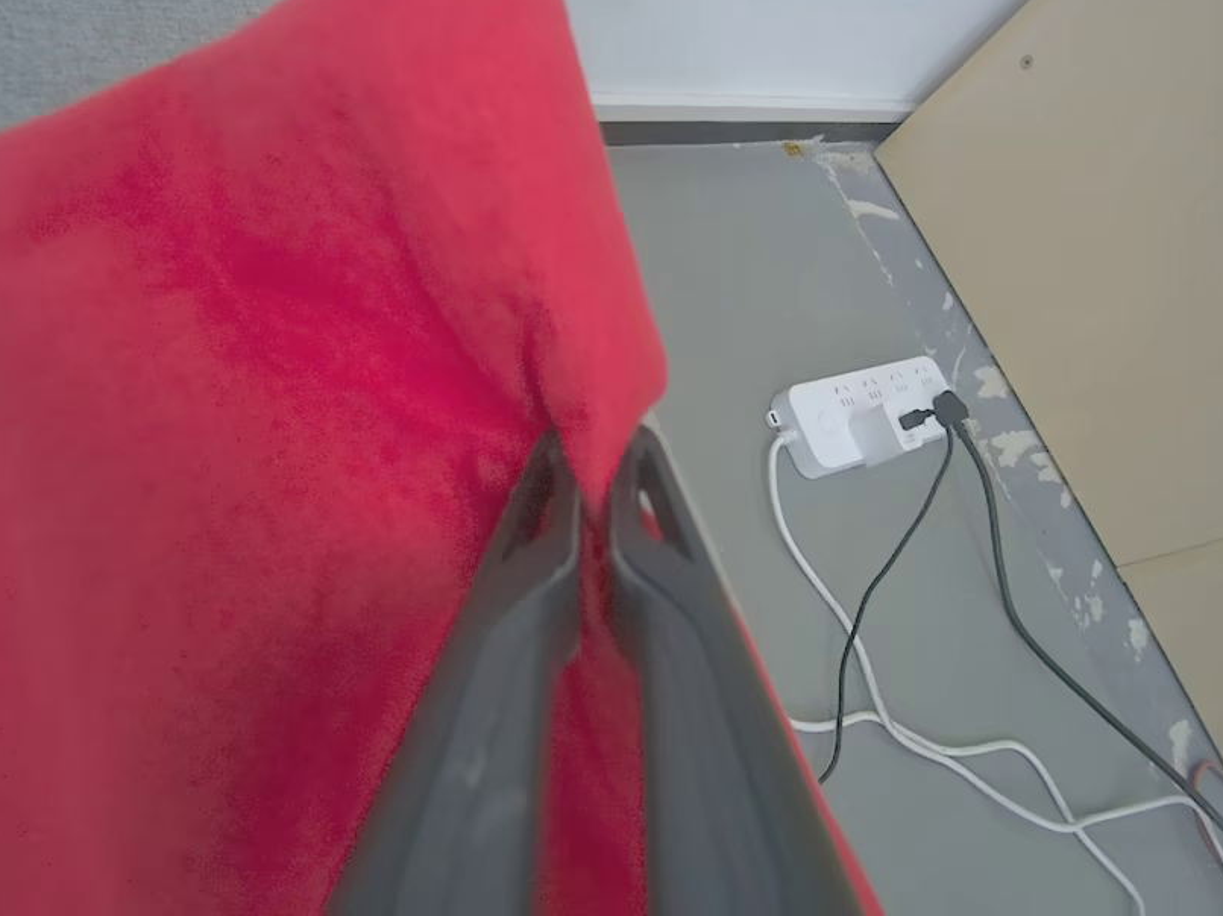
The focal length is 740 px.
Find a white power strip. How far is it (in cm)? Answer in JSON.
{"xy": [842, 410], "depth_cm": 63.5}
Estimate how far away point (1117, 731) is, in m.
0.622
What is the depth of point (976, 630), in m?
0.632
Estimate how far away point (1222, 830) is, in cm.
61.3
